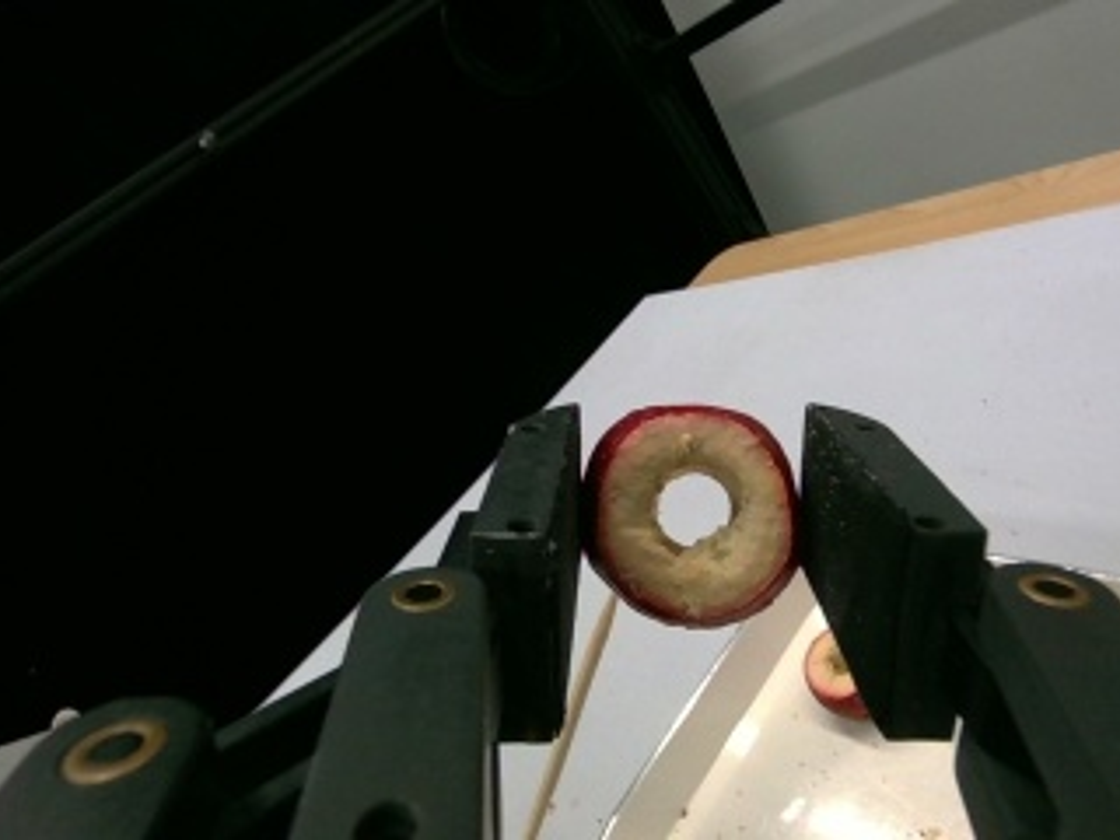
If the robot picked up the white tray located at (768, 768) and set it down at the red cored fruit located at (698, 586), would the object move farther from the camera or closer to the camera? closer
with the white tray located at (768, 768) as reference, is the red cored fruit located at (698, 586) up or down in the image up
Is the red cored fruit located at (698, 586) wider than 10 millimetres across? yes
